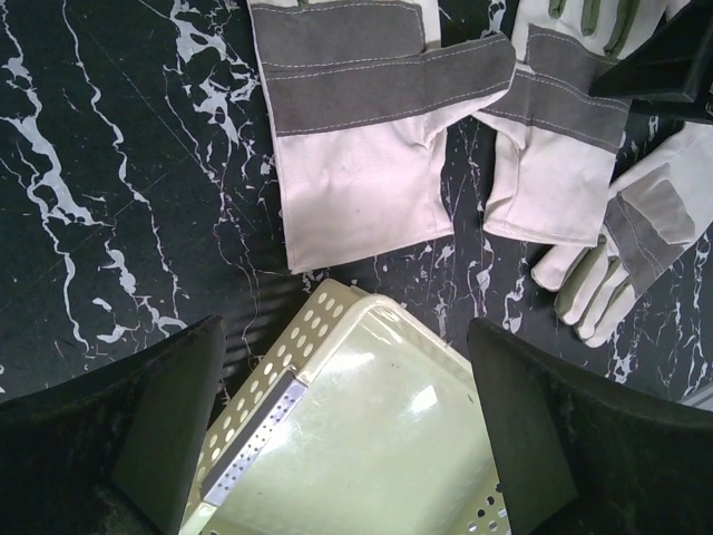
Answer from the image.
between the basket at pixel [352, 434] and the glove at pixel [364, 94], the one farther from the fingertips is the basket.
To avoid the grey strip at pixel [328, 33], the gripper should sidestep right.
Considering only the image's vertical axis, the way the basket at pixel [352, 434] lies from the grey strip is down.
